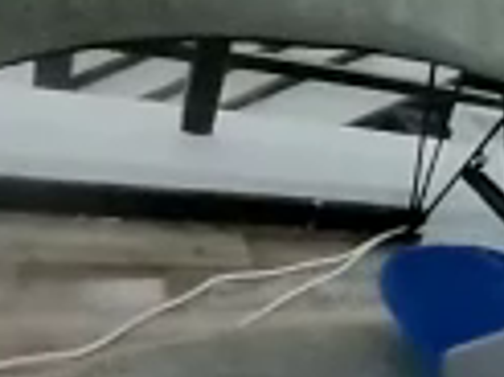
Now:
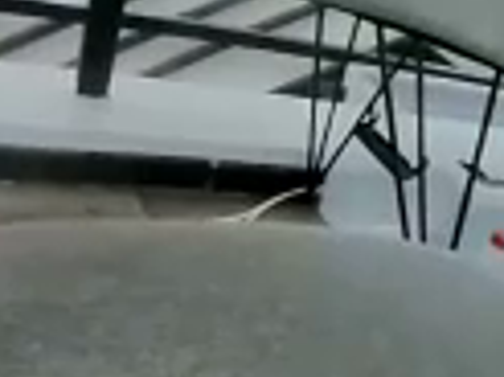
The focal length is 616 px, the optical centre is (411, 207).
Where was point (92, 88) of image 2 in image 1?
[197, 126]
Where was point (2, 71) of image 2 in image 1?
[101, 106]
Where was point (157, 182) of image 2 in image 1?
[260, 221]
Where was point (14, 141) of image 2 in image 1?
[119, 179]
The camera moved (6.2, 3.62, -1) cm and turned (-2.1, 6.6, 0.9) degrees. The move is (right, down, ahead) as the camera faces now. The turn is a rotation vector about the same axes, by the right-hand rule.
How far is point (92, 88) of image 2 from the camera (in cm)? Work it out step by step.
Same point in image 1: (197, 126)
Lens distortion: too large to triangulate
Depth by eye ≈ 101.5 cm
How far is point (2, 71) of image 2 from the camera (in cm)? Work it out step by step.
Same point in image 1: (101, 106)
Lens distortion: too large to triangulate
Depth by eye ≈ 98.8 cm
